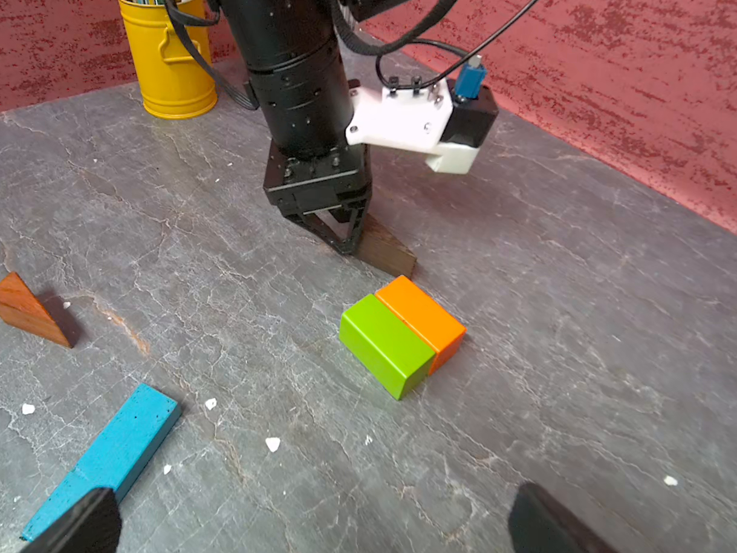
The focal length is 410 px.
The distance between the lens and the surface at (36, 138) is 41 cm.
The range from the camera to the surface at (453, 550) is 23 cm.
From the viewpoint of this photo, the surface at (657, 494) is 27 cm away.
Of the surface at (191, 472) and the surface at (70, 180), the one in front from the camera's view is the surface at (191, 472).
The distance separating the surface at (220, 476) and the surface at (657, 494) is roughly 26 cm.
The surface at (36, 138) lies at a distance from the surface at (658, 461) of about 62 cm.
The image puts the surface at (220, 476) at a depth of 23 cm.
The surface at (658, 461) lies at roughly 28 cm from the camera.
